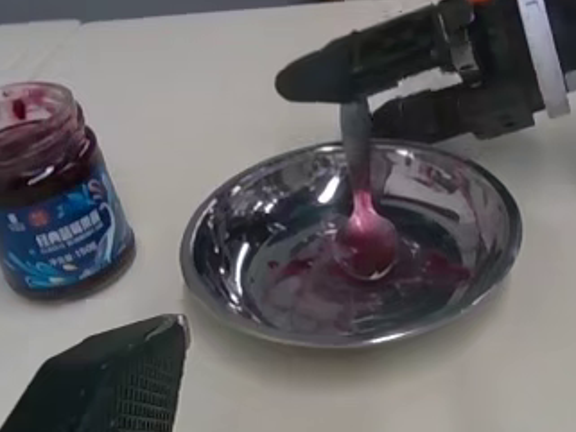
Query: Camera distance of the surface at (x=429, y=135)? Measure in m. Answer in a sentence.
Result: The distance from the camera to the surface at (x=429, y=135) is 0.338 m.
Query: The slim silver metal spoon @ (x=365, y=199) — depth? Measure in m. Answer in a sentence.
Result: From the viewpoint of this photo, the slim silver metal spoon @ (x=365, y=199) is 0.313 m away.
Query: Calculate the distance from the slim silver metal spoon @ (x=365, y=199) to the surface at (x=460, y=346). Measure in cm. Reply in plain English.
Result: Straight-line distance, the slim silver metal spoon @ (x=365, y=199) to the surface at (x=460, y=346): 8.2 cm.
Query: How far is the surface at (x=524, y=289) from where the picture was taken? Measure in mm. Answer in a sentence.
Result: The surface at (x=524, y=289) sits 282 mm from the camera.
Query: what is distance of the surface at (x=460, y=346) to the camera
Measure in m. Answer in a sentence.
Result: Along the camera's viewing axis, the surface at (x=460, y=346) is 0.262 m out.
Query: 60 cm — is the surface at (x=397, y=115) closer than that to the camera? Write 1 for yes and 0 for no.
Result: 1
